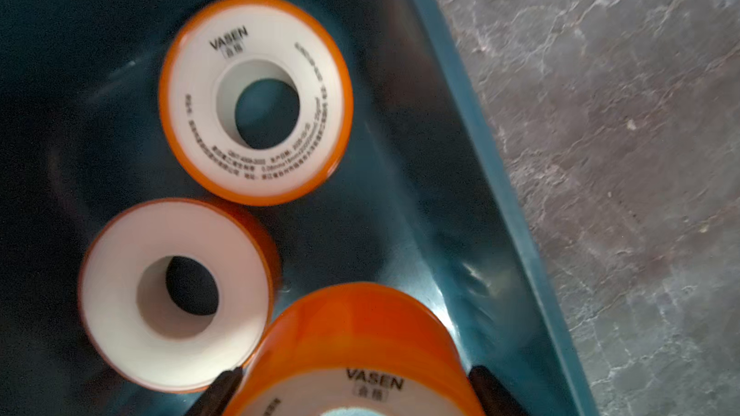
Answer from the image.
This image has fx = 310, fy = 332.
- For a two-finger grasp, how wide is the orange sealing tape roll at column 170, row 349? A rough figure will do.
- ~7 cm
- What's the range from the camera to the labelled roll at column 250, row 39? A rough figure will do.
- ~11 cm
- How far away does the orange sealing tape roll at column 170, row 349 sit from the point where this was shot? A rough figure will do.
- ~12 cm
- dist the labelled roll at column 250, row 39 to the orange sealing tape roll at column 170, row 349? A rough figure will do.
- ~11 cm
